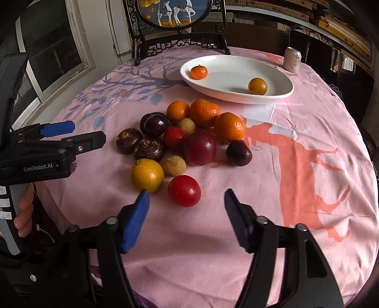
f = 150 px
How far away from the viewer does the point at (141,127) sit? 20.2 centimeters.
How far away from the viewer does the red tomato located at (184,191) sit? 12.6 centimeters.
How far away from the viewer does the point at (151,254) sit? 10.6 centimeters.
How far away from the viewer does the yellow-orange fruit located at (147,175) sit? 13.4 centimeters.
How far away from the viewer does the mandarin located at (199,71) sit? 27.8 centimeters.
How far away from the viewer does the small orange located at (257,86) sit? 21.8 centimeters.
